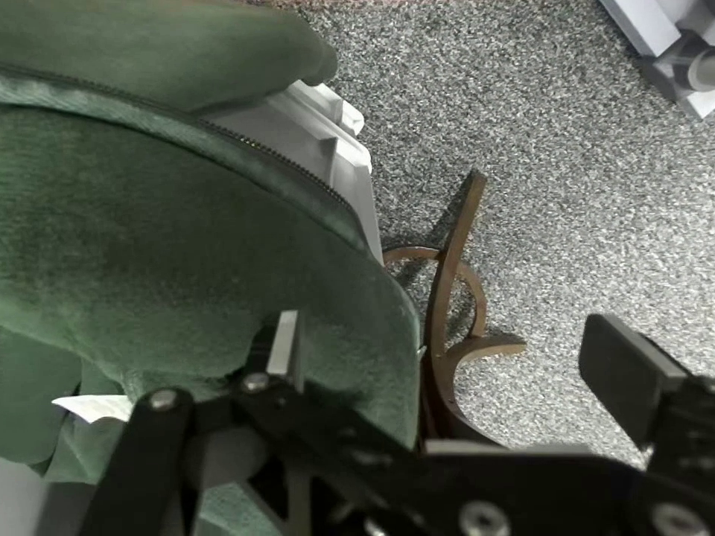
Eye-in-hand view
Prompt: In this photo, does the spot at pixel (x=305, y=152) lie less than 630 millimeters from the point the shot was taken from? Yes or no?
Response: yes

Prompt: what's the gap in depth from the spot at pixel (x=234, y=262) to the spot at pixel (x=567, y=193)
Answer in a sentence.
Response: Depth difference is 752 millimeters.

Prompt: how far the spot at pixel (x=567, y=193) from the spot at pixel (x=234, y=262)
Tell me briefly.
Response: About 870 millimeters apart.

